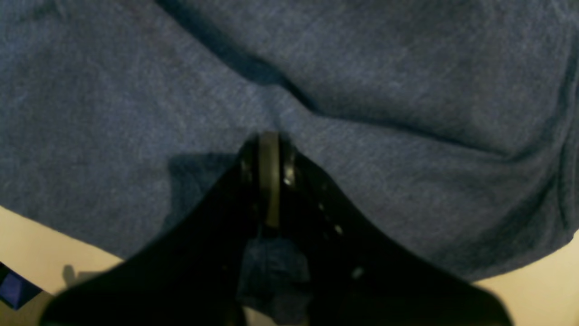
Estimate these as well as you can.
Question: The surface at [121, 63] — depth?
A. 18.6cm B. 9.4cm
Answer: B

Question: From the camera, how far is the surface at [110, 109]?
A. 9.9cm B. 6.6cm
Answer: A

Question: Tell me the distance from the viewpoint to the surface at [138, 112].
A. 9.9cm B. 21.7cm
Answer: A

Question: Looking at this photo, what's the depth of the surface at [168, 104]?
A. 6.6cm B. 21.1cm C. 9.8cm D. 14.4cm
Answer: C

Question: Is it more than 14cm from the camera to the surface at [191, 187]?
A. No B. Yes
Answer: A

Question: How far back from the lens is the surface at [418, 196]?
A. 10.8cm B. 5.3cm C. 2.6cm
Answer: A

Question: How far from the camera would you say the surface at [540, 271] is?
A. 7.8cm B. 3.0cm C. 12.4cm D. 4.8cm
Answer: C

